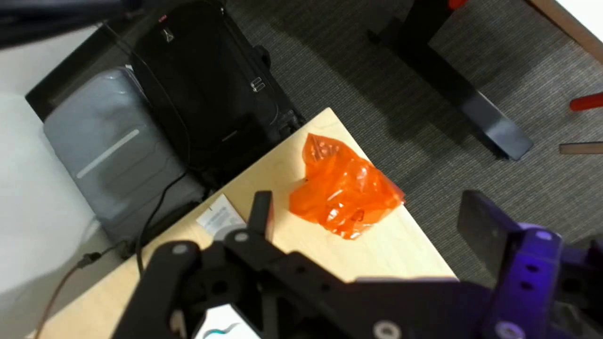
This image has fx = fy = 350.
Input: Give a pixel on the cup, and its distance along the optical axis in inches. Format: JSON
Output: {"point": null, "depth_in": null}
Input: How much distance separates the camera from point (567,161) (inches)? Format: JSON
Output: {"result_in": 44.9}
